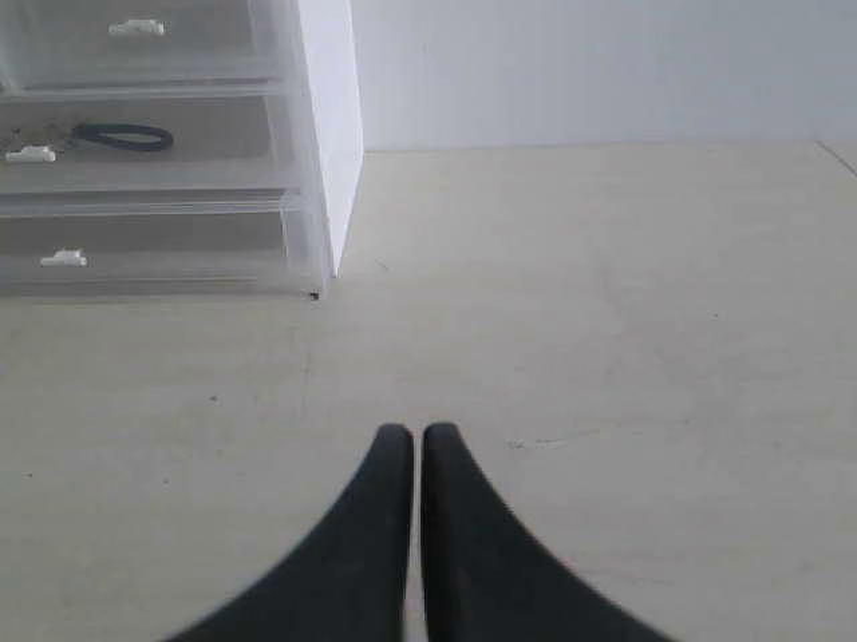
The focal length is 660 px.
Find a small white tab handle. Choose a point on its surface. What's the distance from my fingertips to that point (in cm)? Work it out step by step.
Where the fingertips would meet: pixel (423, 468), depth ≈ 12.0 cm
Small white tab handle: pixel (135, 27), depth ≈ 37.1 cm
Ahead = object depth - fingertip depth = 37.1 - 12.0 = 25.1 cm
Right of the fingertips ≈ -16.1 cm
Down from the fingertips ≈ -18.0 cm
Straight-line distance = √(ahead² + right² + down²) = √(25.1² + (-16.1)² + (-18.0)²) = 34.8 cm
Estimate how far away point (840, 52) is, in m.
0.60
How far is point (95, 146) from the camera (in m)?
0.42
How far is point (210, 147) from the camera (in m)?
0.43
